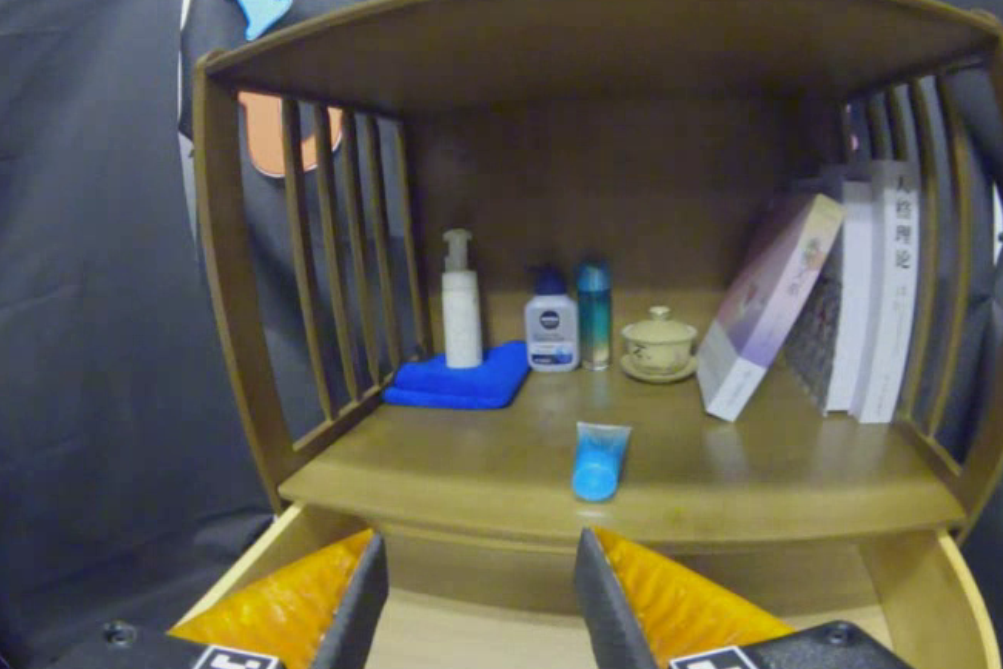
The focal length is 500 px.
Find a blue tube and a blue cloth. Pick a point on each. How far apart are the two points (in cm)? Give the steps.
Blue tube: pixel (590, 494), depth: about 31.7 cm
Blue cloth: pixel (433, 386), depth: about 51.5 cm
Offset in the image plane: about 14.3 cm
Depth offset = 51.5 - 31.7 = 19.8 cm
Straight-line distance = sqrt(offset in the image plane^2 + depth offset^2) = sqrt(14.3^2 + 19.8^2) = 24.4 cm
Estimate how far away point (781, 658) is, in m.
0.059
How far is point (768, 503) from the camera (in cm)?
28.8
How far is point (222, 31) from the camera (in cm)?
86.7
